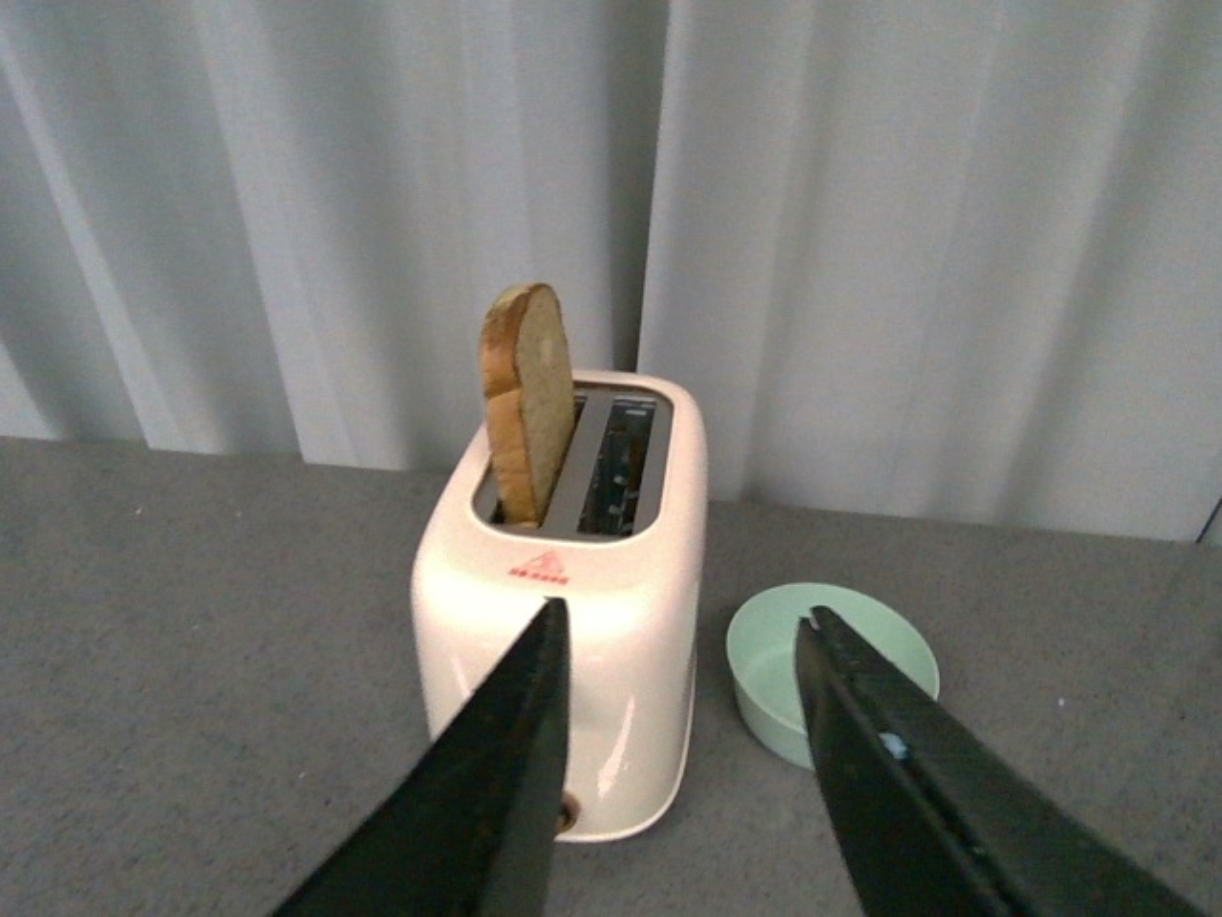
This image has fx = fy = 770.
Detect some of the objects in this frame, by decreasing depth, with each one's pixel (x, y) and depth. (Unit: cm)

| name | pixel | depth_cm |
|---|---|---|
| white curtain | [938, 258] | 51.2 |
| green bowl | [762, 631] | 48.2 |
| bread slice | [524, 350] | 35.3 |
| white toaster | [663, 574] | 31.6 |

